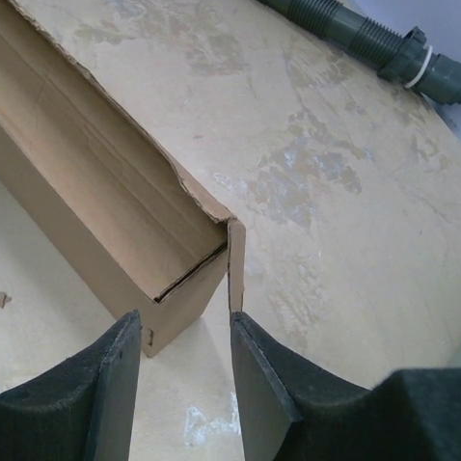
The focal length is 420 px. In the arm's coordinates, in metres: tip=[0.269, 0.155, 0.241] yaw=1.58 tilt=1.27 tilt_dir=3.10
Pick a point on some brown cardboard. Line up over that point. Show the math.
Brown cardboard: pixel (146, 234)
Going straight down, the gripper lands at: (147, 384)
Offset right in the image ≈ -0.014 m
Offset up in the image ≈ 0.051 m
Image right, in the arm's axes = (cos(yaw), sin(yaw)) = (cos(1.58), sin(1.58)) = (-0.009, 1.000)
Image up, in the arm's axes = (-sin(yaw), cos(yaw)) = (-1.000, -0.009)
Move = offset right × image right + offset up × image up = -0.014 × (-0.009, 1.000) + 0.051 × (-1.000, -0.009) = (-0.051, -0.014) m
Target = tip + move = (0.269, 0.155) + (-0.051, -0.014) = (0.218, 0.141) m
Distance to move = √((-0.051)² + (-0.014)²) = 0.053 m
Already lined up (within 0.02 m)? 0.053 ≥ 0.02, so no
